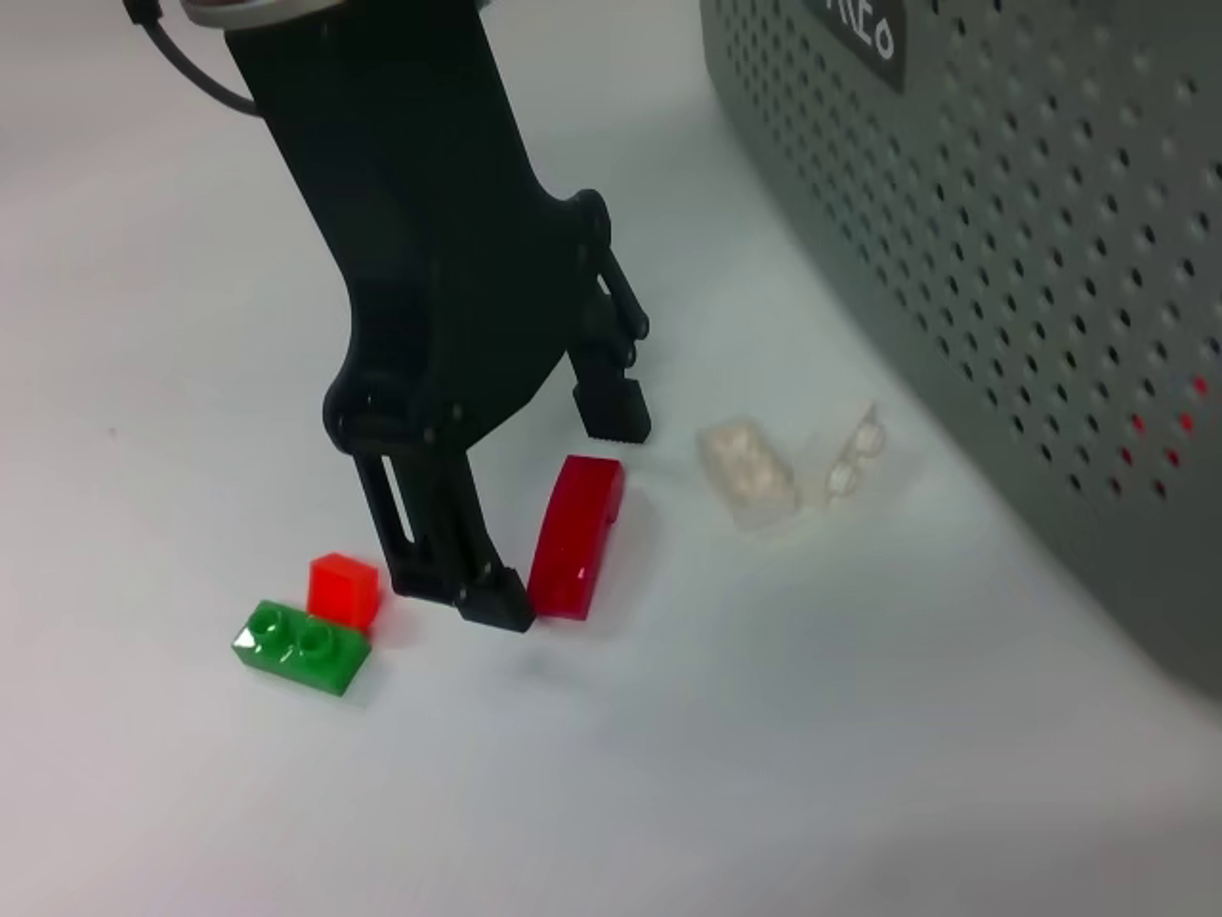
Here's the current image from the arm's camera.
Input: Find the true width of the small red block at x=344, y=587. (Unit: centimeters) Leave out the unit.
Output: 2.0
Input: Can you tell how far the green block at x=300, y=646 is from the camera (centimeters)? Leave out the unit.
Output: 29.7
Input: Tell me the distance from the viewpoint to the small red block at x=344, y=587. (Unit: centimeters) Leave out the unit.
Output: 30.5
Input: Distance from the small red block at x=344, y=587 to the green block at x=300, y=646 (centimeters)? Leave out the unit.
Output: 1.9
